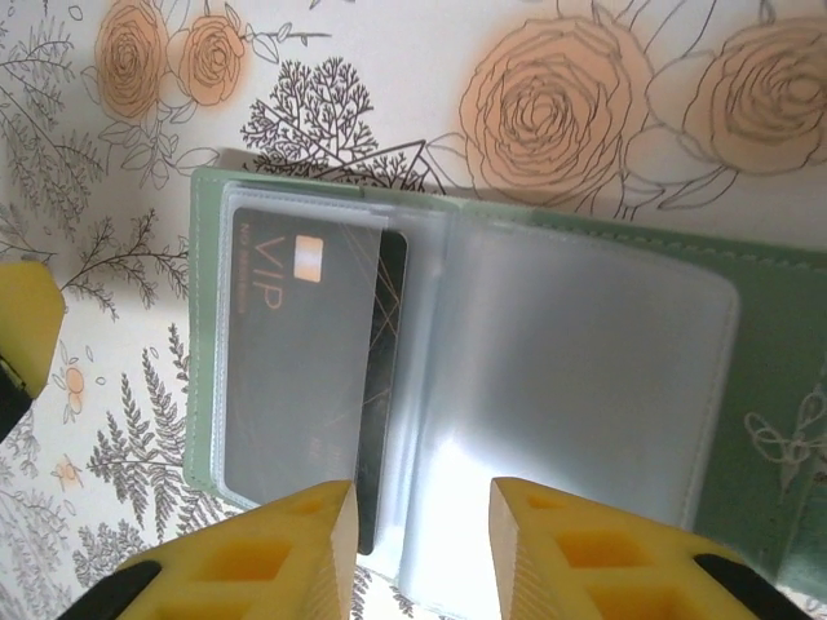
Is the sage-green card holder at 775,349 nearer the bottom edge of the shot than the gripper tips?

No.

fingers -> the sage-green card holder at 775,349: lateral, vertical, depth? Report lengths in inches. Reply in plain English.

Seen from the gripper's frame, the fingertips reach the sage-green card holder at 775,349 by moving 2.5 inches right, 1.0 inches up and 0.4 inches forward.

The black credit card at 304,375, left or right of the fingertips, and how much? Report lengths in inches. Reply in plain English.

The TCP must translate sideways to align with the black credit card at 304,375, by 1.2 inches left.

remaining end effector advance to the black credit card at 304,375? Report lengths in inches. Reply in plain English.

Depth-wise, along the approach, the black credit card at 304,375 lies in front of the fingers by 1.8 inches.

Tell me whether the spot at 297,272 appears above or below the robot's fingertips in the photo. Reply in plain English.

In the photo, the spot at 297,272 is above the robot's fingertips.

